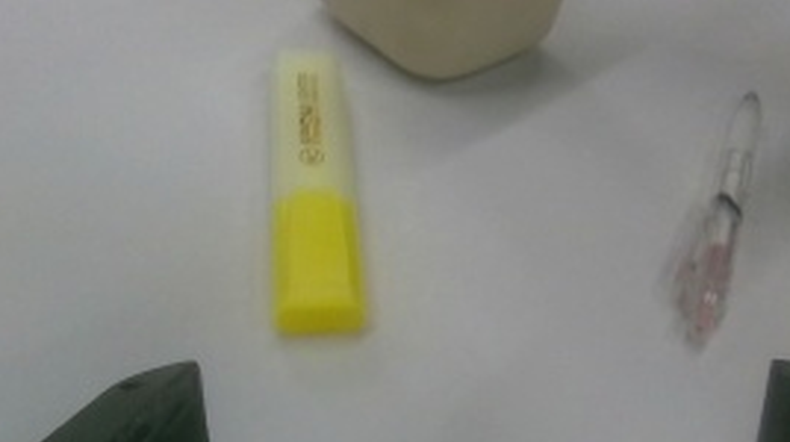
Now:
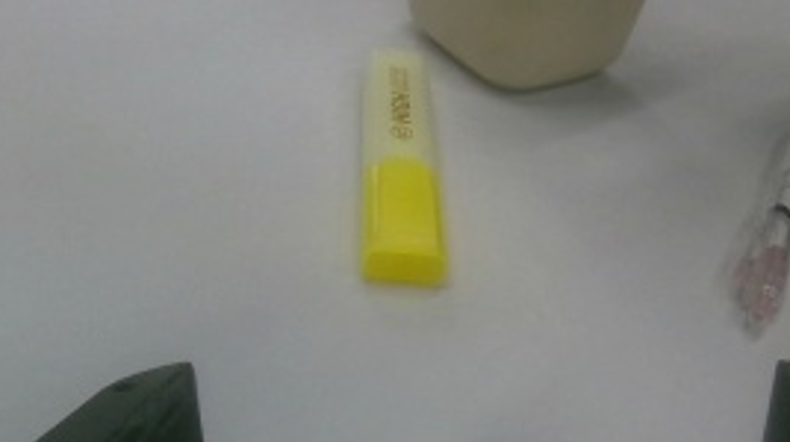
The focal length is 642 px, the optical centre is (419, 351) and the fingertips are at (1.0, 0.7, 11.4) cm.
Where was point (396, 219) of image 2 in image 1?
[309, 266]
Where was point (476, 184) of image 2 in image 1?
[397, 196]
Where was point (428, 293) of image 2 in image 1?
[350, 340]
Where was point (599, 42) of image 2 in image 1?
[526, 20]
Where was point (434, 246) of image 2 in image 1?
[350, 294]
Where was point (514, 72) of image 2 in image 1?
[436, 61]
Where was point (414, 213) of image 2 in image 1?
[327, 258]
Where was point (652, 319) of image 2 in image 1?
[591, 340]
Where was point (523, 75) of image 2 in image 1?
[446, 63]
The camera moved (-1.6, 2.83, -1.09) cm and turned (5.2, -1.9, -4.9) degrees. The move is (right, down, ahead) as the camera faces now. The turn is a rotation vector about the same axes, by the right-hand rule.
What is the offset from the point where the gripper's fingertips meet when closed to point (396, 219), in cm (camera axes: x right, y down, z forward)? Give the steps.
Same point in image 1: (309, 266)
Lens distortion: small
Without the rotation = (309, 266) rotated by (-5.2, 1.9, 4.9) degrees = (337, 317)
Disparity in y = 317 - 219 = 98 px
Pixels from centre = 317 - 351 = -34 px
Depth = (focal length * move down - pixels from centre * move ahead) / disparity = (642 * 2.83 - (-34) * (-1.09)) / 98 = (1816.86 - 37.06) / 98 = 1779.8 / 98 = 18.2 cm
Right of the camera = (x - centre x) * depth / focal length = (396 - 419) * 18.2 / 642 = -0.7 cm
Down from the camera = (y - centre y) * depth / focal length = (219 - 351) * 18.2 / 642 = -3.7 cm
Offset = (right, down, depth) - fingertips = (-0.7, -3.7, 18.2) - (1.0, 0.7, 11.4) = (-1.7, -4.4, 6.8) cm
Between the fingers? no
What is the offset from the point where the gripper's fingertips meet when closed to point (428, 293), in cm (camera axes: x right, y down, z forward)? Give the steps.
Same point in image 1: (350, 340)
Lens distortion: small
Without the rotation = (350, 340) rotated by (-5.2, 1.9, 4.9) degrees = (370, 393)
Disparity in y = 393 - 293 = 100 px
Pixels from centre = 393 - 351 = 42 px
Depth = (focal length * move down - pixels from centre * move ahead) / disparity = (642 * 2.83 - 42 * (-1.09)) / 100 = (1816.86 - (-45.78)) / 100 = 1862.64 / 100 = 18.6 cm
Right of the camera = (x - centre x) * depth / focal length = (428 - 419) * 18.6 / 642 = 0.3 cm
Down from the camera = (y - centre y) * depth / focal length = (293 - 351) * 18.6 / 642 = -1.7 cm
Offset = (right, down, depth) - fingertips = (0.3, -1.7, 18.6) - (1.0, 0.7, 11.4) = (-0.7, -2.4, 7.2) cm
Between the fingers? no
